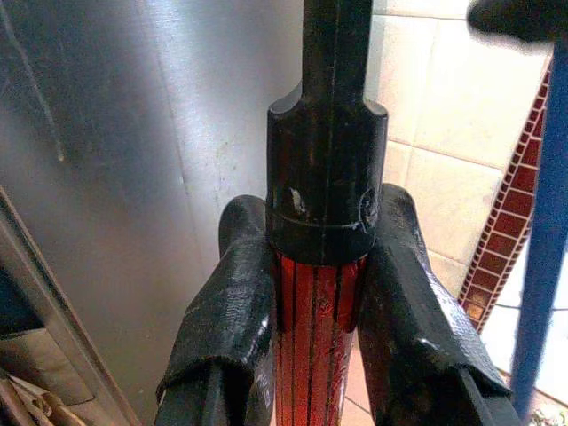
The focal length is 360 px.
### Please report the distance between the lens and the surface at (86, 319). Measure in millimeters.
about 355 millimeters

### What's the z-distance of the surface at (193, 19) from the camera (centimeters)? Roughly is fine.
about 32 centimeters

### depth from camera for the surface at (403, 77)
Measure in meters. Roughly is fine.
about 0.68 meters

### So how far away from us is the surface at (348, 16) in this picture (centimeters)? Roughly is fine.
about 6 centimeters

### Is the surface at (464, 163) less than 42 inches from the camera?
yep

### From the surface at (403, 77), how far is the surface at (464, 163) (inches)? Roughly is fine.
about 8 inches

